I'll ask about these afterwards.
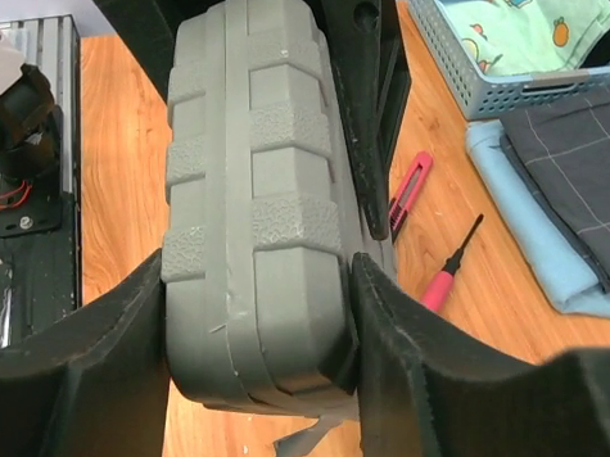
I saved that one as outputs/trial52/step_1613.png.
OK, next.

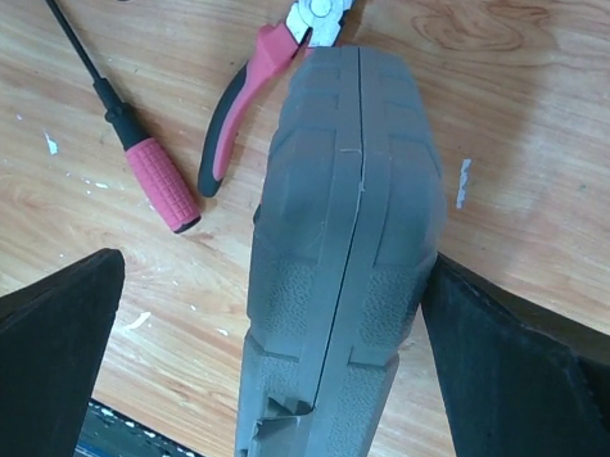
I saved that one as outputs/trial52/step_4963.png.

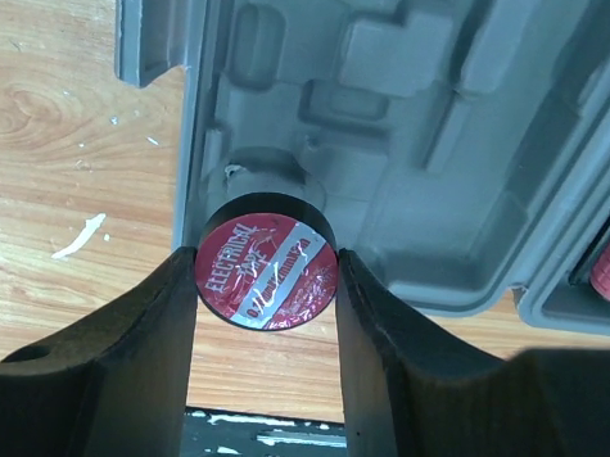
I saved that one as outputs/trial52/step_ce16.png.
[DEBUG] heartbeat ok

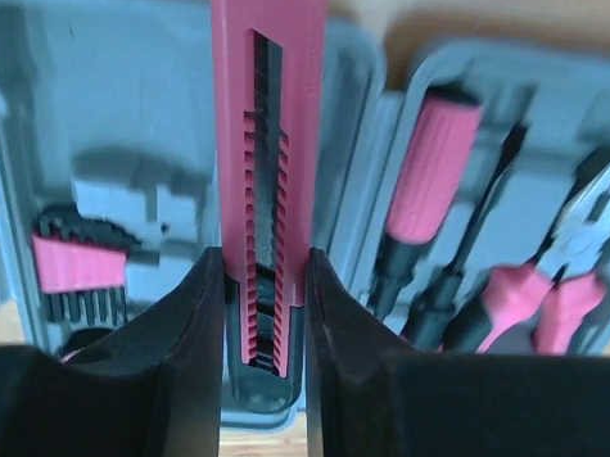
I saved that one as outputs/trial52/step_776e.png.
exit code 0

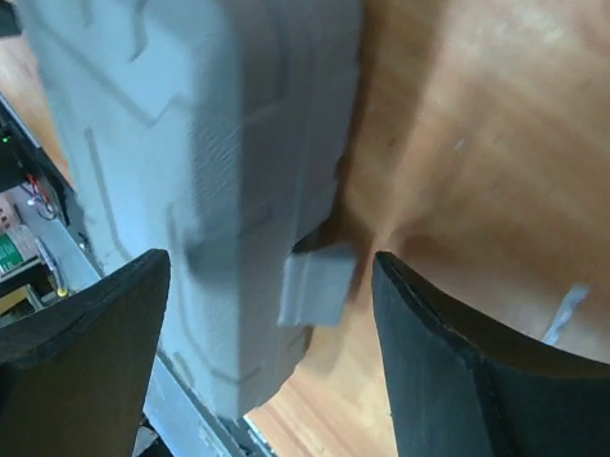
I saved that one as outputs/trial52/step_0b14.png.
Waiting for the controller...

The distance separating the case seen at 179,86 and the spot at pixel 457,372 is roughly 7 cm.
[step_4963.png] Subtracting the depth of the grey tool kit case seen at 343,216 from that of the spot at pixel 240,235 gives 18 cm.
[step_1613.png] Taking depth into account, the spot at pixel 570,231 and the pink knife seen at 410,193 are 18 cm apart.
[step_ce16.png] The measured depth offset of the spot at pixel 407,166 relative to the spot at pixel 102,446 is 10 cm.
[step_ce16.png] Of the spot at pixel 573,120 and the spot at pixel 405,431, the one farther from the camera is the spot at pixel 573,120.
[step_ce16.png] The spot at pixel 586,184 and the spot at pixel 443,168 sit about 4 cm from each other.
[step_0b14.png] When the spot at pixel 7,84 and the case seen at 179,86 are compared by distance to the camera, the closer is the case seen at 179,86.
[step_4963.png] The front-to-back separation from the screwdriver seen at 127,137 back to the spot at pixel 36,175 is 6 cm.
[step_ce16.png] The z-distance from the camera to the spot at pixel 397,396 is 7 cm.
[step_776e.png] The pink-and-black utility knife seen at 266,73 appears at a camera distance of 11 cm.
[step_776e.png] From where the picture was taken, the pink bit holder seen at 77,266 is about 19 cm away.
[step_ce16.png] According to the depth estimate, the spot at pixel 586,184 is 16 cm from the camera.
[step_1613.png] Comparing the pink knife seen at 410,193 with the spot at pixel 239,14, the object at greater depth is the pink knife seen at 410,193.
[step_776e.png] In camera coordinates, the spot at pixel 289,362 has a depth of 16 cm.
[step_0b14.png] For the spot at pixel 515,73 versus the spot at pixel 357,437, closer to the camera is the spot at pixel 515,73.
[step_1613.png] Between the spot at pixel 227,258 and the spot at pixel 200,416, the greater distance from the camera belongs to the spot at pixel 200,416.
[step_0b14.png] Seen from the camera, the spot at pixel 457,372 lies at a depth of 8 cm.
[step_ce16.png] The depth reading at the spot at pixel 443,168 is 17 cm.
